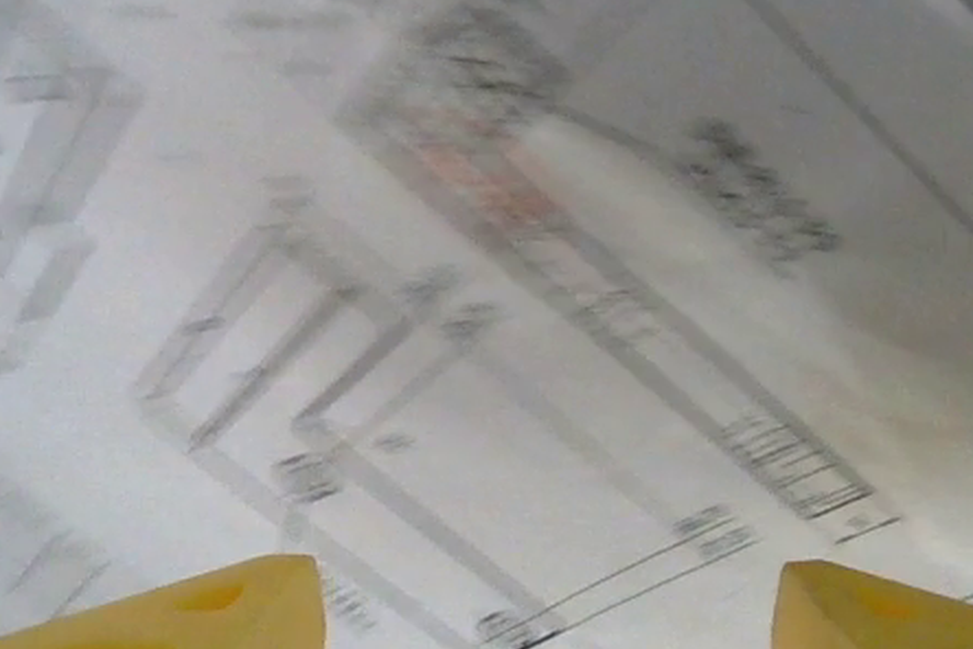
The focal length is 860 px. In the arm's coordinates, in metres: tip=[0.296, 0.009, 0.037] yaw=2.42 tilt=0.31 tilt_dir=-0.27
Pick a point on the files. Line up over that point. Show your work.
Files: pixel (500, 202)
Going straight down, the gripper lands at: (599, 449)
Gap right in the image ≈ -0.013 m
Gap up in the image ≈ 0.034 m
Image right, in the arm's axes = (cos(yaw), sin(yaw)) = (cos(2.42), sin(2.42)) = (-0.751, 0.661)
Image up, in the arm's axes = (-sin(yaw), cos(yaw)) = (-0.661, -0.751)
Move = gap right · image right + gap up · image up = -0.013 · (-0.751, 0.661) + 0.034 · (-0.661, -0.751) = (-0.013, -0.034) m
Target = tip + move = (0.296, 0.009) + (-0.013, -0.034) = (0.283, -0.025) m
Length of the move = √((-0.013)² + (-0.034)²) = 0.036 m
Lined up to begin with (within 0.02 m)? 0.036 ≥ 0.02, so no
